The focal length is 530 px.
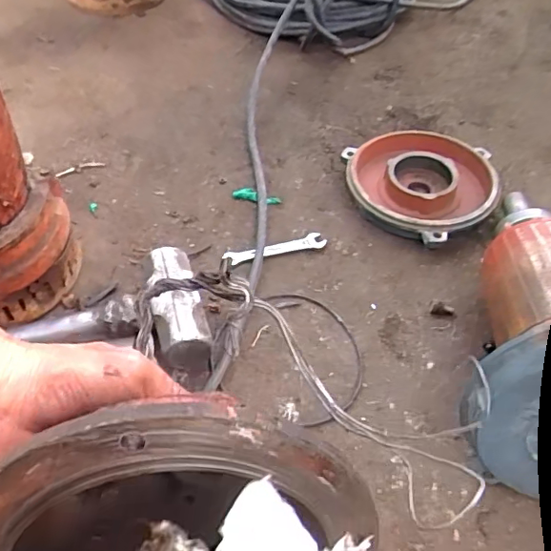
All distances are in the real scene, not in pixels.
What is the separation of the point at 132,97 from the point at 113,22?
0.789ft

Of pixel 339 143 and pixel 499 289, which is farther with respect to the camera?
pixel 339 143

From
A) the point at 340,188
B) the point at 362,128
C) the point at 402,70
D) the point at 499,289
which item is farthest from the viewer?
the point at 402,70

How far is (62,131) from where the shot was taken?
759mm

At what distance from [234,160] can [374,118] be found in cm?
21.3

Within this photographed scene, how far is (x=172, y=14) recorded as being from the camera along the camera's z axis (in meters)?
0.957

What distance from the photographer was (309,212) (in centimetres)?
65.2

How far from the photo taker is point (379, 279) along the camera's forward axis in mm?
582

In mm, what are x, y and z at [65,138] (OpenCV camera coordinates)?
(-296, -192, 746)

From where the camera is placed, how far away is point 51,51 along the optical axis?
0.863 meters

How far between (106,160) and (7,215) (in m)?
0.242

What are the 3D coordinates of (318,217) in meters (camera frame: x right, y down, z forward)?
(0.053, -0.070, 0.644)

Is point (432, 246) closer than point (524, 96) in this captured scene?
Yes

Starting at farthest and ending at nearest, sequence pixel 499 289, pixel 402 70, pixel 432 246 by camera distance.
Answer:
pixel 402 70
pixel 432 246
pixel 499 289

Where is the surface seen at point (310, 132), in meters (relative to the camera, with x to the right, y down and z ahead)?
(0.049, -0.200, 0.743)

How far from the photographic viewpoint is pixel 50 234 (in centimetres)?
51.0

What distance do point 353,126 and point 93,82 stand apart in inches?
15.62

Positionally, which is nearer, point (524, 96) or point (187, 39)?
point (524, 96)

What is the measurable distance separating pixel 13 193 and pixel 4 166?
1.13 inches

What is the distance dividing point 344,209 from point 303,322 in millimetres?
168

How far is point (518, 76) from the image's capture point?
32.20 inches

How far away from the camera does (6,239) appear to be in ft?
1.569

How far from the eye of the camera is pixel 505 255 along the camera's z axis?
0.487m
